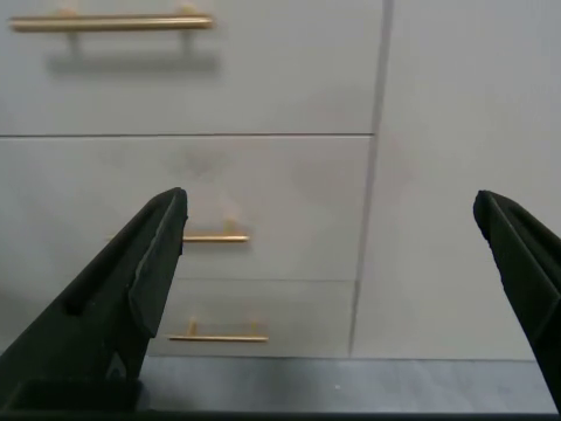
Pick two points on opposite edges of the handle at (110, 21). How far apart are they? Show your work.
Actual span: about 16.3 cm
Edges: (9, 23), (213, 19)
Span in the image = sqrt((213 - 9)^2 + (23 - 19)^2) = 204 px
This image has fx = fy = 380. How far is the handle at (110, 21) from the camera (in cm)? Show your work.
Distance = focal length * actual span / span in the image = 380 * 16.3 / 204 = 30.4 cm
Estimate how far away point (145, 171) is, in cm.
42.4
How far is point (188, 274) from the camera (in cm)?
56.4
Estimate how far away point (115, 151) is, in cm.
40.4
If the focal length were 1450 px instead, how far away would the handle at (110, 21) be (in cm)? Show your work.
Distance = focal length * actual span / span in the image = 1450 * 16.3 / 204 = 115.9 cm
